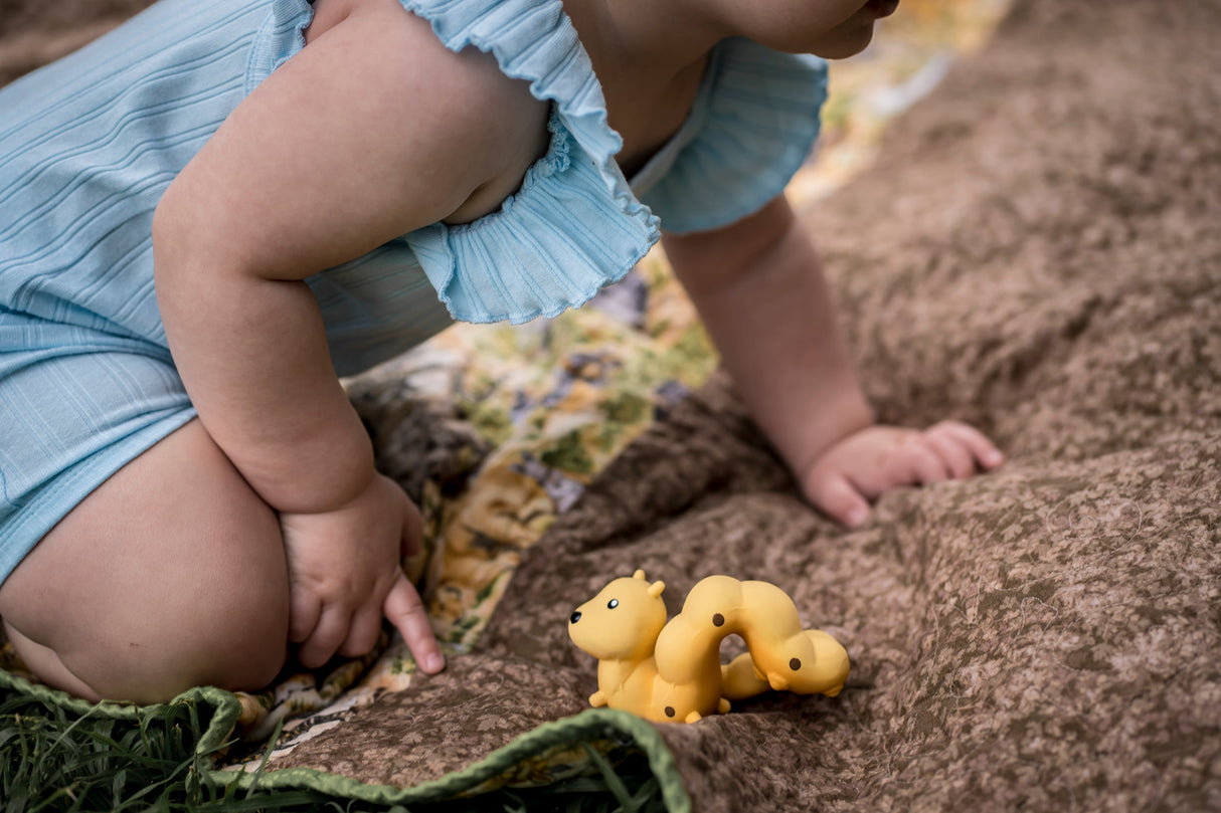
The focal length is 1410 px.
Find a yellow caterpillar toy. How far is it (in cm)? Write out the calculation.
Location: (692, 648)
Opposite edges: (572, 641), (846, 653)
Size in the image = √((846 − 572)² + (653 − 641)²) = 274 px
Physical size ≈ 12.0 cm
Distance from the camera = focal length × physical size ÷ size in the image = 1410 × 12.0 ÷ 274 = 61.8 cm
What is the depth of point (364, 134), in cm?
61.1
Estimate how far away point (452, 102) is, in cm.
61.1
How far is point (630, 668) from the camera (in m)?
0.625
